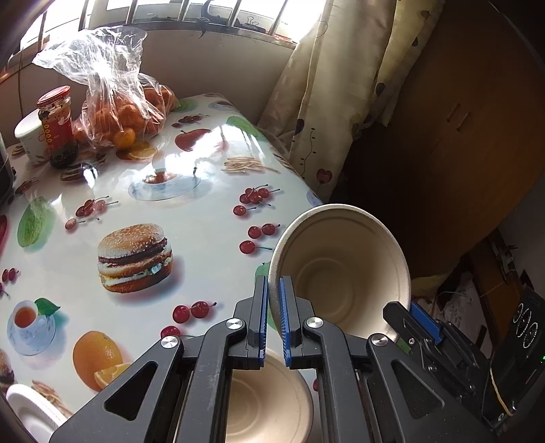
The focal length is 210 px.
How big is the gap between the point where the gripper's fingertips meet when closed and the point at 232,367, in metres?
0.07

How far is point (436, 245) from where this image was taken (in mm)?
674

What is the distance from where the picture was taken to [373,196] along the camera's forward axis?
2.847ft

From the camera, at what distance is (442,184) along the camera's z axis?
0.60 m

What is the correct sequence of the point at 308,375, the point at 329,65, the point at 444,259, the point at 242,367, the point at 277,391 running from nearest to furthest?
the point at 242,367
the point at 277,391
the point at 308,375
the point at 329,65
the point at 444,259

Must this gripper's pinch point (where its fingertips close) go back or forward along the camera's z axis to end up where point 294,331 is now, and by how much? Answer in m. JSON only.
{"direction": "back", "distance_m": 0.053}

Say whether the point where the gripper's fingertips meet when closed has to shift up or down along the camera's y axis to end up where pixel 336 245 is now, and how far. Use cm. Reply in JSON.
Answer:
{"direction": "up", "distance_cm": 2.0}

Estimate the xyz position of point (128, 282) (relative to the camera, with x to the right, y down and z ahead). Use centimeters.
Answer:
(-15.2, 5.7, 18.1)

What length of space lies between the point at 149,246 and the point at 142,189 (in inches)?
3.76

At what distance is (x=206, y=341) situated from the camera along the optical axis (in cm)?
6.8

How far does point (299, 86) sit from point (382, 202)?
60.7cm

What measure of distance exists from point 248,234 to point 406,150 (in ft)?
2.61

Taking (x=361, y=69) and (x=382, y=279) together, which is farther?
(x=361, y=69)

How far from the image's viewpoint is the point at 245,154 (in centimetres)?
35.7

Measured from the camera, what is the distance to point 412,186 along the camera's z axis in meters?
0.71

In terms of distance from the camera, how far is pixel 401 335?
12.3cm

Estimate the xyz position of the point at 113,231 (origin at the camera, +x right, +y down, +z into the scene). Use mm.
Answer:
(-192, 3, 204)

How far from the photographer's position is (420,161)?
0.66 metres

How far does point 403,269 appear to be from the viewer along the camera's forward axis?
0.517 feet

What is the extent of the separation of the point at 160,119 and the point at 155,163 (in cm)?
10.3

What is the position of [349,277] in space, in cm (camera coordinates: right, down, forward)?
(7.7, 4.7, 18.9)

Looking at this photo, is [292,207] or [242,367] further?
[292,207]

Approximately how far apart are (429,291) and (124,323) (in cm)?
103.8

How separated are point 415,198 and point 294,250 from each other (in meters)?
0.81

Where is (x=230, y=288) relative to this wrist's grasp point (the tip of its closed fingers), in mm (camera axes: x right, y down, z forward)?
(-44, 31, 90)

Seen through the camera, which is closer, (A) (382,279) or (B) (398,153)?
(A) (382,279)

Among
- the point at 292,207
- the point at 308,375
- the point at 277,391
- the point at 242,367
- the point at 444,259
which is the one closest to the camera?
the point at 242,367
